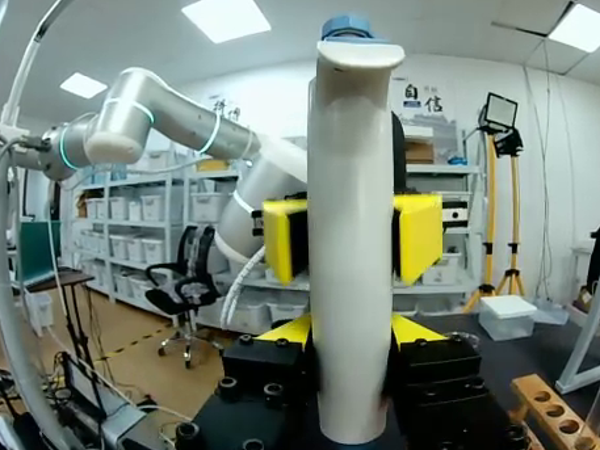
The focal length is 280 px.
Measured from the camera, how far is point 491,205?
1.45 meters

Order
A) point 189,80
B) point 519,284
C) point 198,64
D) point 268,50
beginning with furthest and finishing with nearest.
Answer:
point 189,80 > point 198,64 > point 268,50 > point 519,284

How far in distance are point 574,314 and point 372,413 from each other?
2616 mm

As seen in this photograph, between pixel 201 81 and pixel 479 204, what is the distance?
3.19 meters

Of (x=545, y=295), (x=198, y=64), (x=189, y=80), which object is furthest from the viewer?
(x=189, y=80)

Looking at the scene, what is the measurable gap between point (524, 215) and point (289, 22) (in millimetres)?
2696

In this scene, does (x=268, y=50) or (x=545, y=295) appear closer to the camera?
(x=545, y=295)

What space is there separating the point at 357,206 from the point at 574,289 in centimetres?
314.1

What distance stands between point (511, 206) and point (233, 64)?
10.328ft

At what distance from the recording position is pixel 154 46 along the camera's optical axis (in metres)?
2.10

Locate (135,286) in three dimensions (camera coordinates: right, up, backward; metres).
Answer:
(-1.784, -0.654, -2.541)

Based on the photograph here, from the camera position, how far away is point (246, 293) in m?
2.35

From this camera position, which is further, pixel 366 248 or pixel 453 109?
pixel 453 109

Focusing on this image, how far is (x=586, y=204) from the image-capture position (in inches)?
63.94

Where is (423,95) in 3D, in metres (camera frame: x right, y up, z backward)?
(1.083, 1.195, -2.143)

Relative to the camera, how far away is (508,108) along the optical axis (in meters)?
1.32

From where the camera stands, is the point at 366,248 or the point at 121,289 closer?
the point at 366,248

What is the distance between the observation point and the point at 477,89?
1.98m

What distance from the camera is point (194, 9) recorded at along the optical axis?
1.60m

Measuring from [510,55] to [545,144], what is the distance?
3.191 ft

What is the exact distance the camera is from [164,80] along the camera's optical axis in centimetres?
285.5

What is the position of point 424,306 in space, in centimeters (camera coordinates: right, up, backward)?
(95.1, -65.2, -194.4)

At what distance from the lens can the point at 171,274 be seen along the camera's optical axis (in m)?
2.30
